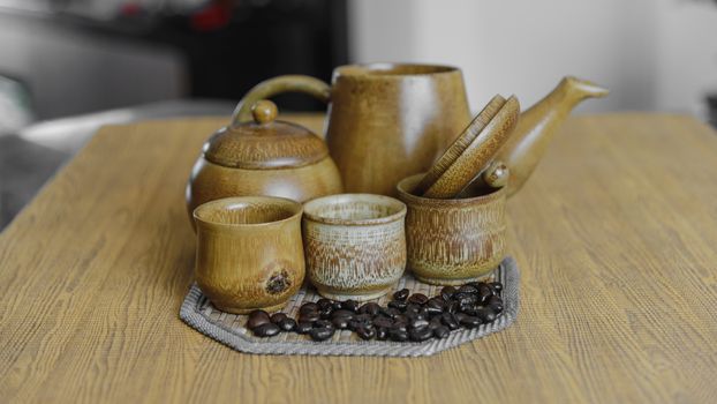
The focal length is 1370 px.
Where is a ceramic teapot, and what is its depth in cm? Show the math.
Pixel: (415, 122)
Edges: (235, 112), (602, 95)
Size in the image = √((602 − 235)² + (112 − 95)²) = 367 px
Real size ≈ 20.8 cm
Depth = focal length × real size ÷ size in the image = 1370 × 20.8 ÷ 367 = 77.6 cm
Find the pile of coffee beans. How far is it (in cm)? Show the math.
Pixel: (390, 316)
Edges: (247, 326), (500, 305)
Size in the image = √((500 − 247)² + (326 − 305)²) = 254 px
Real size ≈ 12.4 cm
Depth = focal length × real size ÷ size in the image = 1370 × 12.4 ÷ 254 = 66.9 cm
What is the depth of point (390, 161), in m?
0.775
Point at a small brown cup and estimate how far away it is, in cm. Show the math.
Pixel: (249, 252)
Edges: (247, 312), (251, 196)
Size in the image = √((251 − 247)² + (312 − 196)²) = 116 px
Real size ≈ 5.6 cm
Depth = focal length × real size ÷ size in the image = 1370 × 5.6 ÷ 116 = 66.1 cm
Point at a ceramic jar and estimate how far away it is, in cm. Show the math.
Pixel: (263, 162)
Edges: (194, 166), (330, 157)
Size in the image = √((330 − 194)² + (166 − 157)²) = 136 px
Real size ≈ 7.3 cm
Depth = focal length × real size ÷ size in the image = 1370 × 7.3 ÷ 136 = 73.5 cm
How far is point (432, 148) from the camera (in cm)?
77.5
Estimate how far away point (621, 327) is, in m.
0.662
